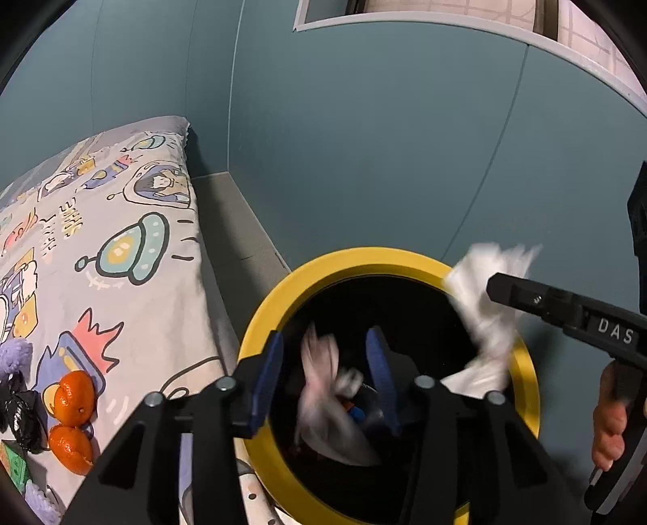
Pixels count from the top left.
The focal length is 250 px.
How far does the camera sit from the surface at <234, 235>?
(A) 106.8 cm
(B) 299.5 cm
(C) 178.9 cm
(A)
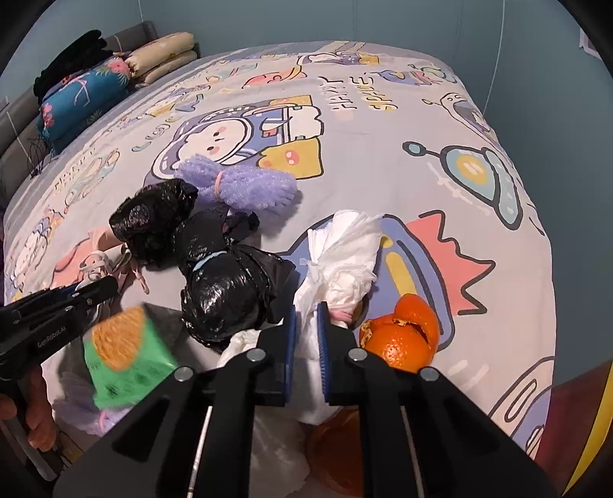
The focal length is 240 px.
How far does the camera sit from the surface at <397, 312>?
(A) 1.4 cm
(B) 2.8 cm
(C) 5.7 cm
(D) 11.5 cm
(D)
